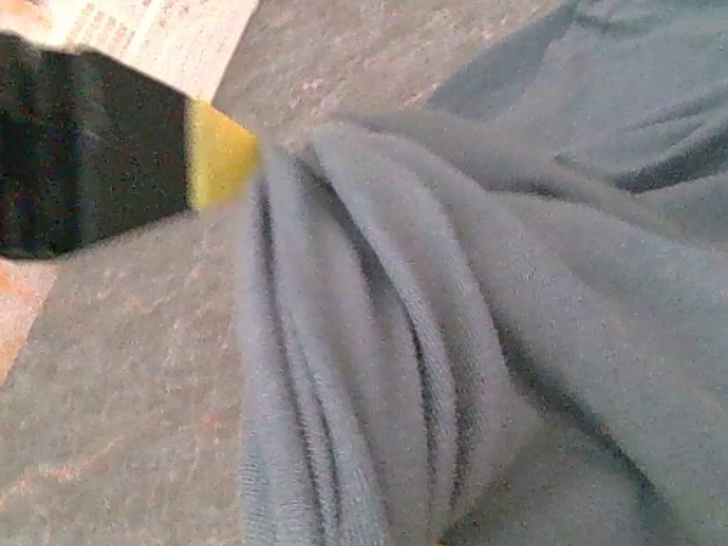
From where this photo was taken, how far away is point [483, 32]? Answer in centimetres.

48.9

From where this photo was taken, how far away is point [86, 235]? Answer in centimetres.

21.8

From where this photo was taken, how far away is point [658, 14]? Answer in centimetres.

38.9

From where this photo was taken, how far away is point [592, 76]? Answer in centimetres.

40.3

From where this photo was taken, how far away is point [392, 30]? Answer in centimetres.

56.2

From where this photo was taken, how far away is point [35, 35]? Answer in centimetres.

80.0

